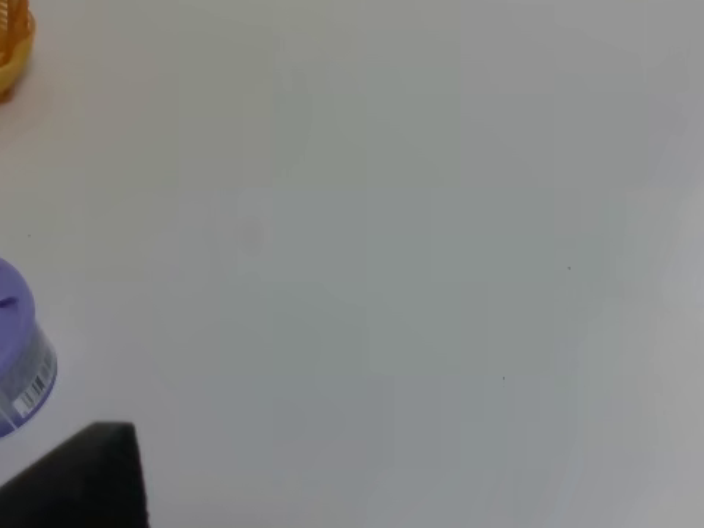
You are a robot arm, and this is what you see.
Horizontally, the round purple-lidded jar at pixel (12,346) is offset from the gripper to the left.
